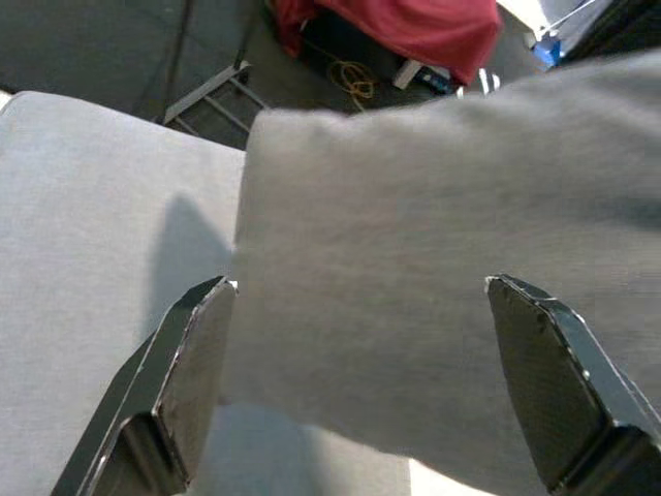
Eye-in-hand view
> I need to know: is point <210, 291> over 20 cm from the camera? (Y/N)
N
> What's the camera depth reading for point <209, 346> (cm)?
roughly 9 cm
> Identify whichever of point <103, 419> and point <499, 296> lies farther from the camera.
point <499, 296>
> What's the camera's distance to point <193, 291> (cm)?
roughly 9 cm
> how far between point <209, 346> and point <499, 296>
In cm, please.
roughly 7 cm
